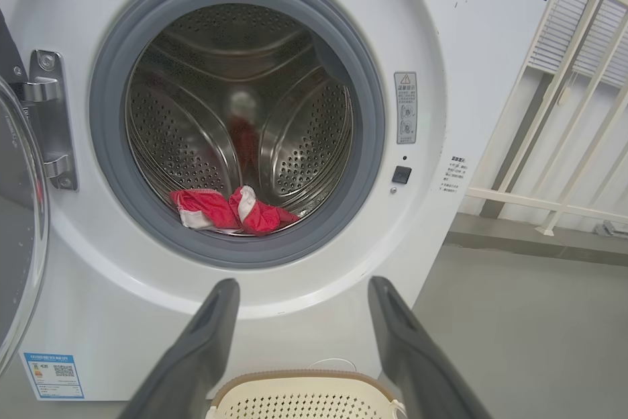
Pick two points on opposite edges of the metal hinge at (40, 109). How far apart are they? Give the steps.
Physical span ≈ 12.5 cm
Edge pixels: (33, 50), (50, 181)
Span in the image = √((50 − 33)² + (181 − 50)²) = 132 px
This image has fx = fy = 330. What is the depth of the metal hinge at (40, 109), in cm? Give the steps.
Distance = focal length × physical span ÷ span in the image = 330 × 12.5 ÷ 132 = 31.2 cm
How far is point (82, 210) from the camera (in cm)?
38.4
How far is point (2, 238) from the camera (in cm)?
22.4
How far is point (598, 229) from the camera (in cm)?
147.6
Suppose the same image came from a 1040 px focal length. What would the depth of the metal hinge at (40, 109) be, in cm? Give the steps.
Distance = focal length × physical span ÷ span in the image = 1040 × 12.5 ÷ 132 = 98.5 cm
